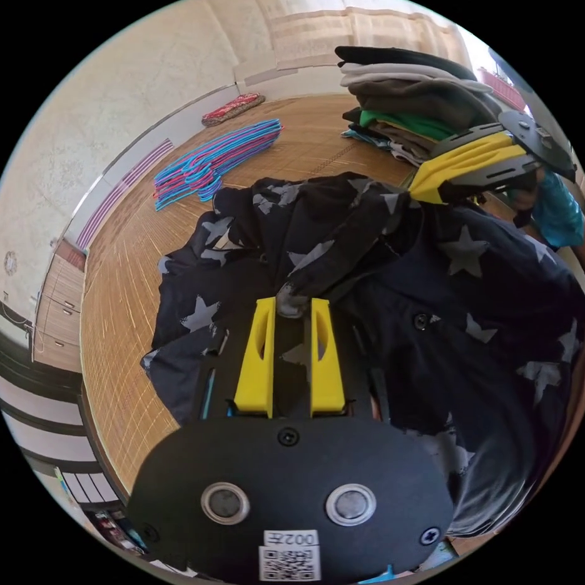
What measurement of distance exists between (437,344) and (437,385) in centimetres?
4.7

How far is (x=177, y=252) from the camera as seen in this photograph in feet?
1.10

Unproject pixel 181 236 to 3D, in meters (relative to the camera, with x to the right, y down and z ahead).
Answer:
(-0.288, -0.147, 0.391)

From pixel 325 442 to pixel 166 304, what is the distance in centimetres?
34.8

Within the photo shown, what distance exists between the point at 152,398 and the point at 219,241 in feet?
1.10

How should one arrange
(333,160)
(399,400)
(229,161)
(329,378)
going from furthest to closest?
1. (229,161)
2. (333,160)
3. (399,400)
4. (329,378)

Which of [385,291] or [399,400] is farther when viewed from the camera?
[385,291]

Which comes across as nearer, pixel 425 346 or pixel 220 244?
pixel 425 346

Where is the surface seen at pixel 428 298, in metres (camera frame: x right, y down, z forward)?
(0.172, 0.007, 0.183)

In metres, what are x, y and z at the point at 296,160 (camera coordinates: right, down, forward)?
(0.011, -0.367, 0.413)

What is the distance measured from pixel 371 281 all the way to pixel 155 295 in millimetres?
435

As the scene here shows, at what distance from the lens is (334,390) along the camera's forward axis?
0.06 metres

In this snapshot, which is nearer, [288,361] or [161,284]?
[288,361]

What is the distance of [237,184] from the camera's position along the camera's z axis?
42.5 centimetres

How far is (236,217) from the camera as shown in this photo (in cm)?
32.3

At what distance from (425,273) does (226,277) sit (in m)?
0.29

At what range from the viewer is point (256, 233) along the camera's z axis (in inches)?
11.12

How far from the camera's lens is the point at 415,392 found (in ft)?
0.46

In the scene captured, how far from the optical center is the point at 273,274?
0.24 meters

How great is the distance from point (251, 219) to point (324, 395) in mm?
307

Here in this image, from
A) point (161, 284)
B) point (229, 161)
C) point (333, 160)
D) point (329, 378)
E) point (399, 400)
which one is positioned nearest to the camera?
point (329, 378)

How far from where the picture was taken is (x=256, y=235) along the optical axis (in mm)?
280

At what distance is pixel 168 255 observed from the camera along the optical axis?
0.34m
